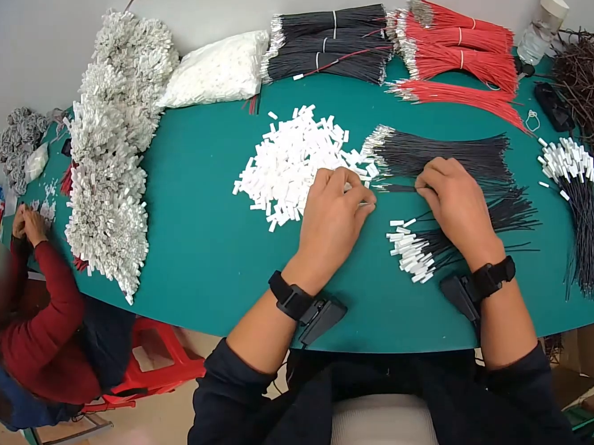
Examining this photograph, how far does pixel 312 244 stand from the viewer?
321 mm

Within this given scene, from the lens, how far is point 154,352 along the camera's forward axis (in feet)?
4.254

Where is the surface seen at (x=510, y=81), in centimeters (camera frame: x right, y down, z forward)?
(39.0, -26.4, 34.2)

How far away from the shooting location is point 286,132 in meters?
0.430

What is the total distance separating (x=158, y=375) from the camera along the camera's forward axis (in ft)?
3.037

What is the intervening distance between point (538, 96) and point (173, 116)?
746mm

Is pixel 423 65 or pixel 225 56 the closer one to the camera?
pixel 423 65

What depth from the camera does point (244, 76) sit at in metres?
0.436

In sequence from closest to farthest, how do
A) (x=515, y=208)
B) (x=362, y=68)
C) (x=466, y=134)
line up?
(x=515, y=208) < (x=466, y=134) < (x=362, y=68)

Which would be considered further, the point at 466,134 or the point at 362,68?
the point at 362,68

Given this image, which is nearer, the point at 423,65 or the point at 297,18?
the point at 423,65

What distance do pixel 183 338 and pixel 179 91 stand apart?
41.80 inches

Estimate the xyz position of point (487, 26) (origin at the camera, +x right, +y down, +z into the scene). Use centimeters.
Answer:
(35.7, -38.5, 33.2)

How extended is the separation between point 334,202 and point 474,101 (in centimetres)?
32.0

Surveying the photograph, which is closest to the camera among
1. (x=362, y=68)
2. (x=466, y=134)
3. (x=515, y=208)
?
(x=515, y=208)

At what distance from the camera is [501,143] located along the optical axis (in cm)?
33.6

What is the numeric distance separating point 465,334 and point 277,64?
21.32 inches

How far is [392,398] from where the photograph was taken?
303 mm

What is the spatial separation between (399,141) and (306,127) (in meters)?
0.150

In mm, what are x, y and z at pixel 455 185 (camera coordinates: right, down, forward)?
(181, -41, 275)

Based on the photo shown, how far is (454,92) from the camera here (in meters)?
0.371

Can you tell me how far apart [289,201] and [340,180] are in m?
0.096

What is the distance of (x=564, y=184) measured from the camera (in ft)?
0.927
